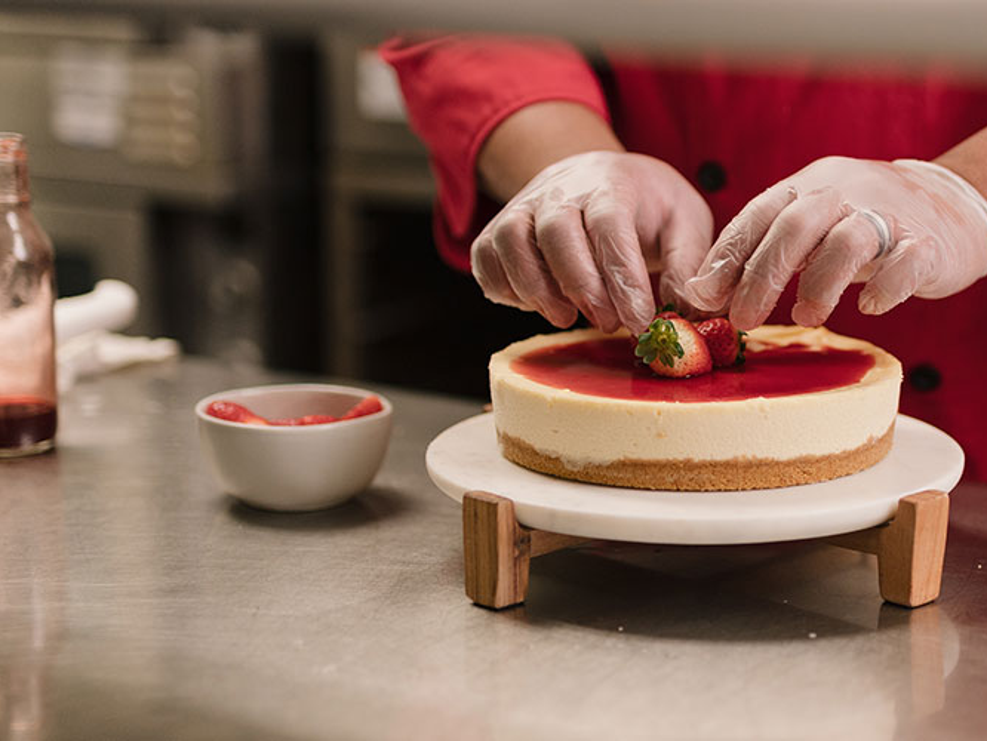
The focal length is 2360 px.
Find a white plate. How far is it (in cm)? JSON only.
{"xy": [694, 510], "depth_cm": 105.8}
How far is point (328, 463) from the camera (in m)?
1.198
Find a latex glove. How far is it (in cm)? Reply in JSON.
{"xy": [851, 242], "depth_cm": 112.0}
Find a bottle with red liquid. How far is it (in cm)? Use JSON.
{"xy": [5, 311], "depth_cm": 131.1}
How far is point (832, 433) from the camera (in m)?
1.113
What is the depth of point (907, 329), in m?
1.426
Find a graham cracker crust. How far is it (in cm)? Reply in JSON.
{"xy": [704, 470], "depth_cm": 109.9}
